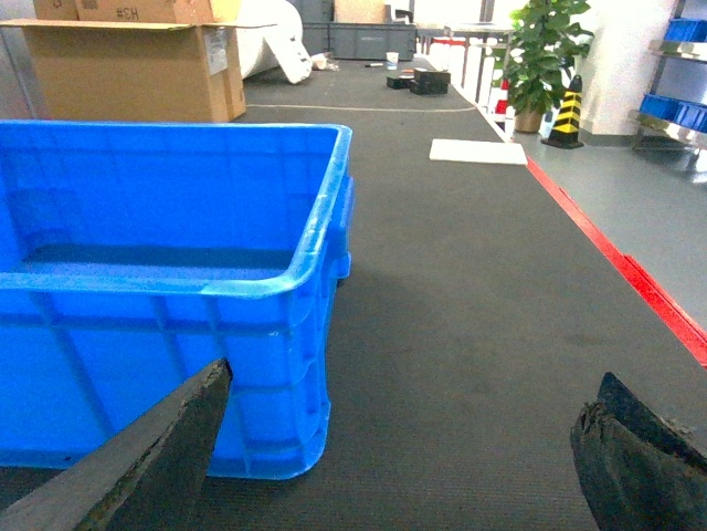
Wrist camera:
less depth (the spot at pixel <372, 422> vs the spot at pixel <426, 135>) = The spot at pixel <372, 422>
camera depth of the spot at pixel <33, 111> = 1249 mm
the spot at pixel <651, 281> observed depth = 570 mm
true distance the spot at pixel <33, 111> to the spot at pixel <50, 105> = 141 mm
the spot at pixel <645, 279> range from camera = 573 mm
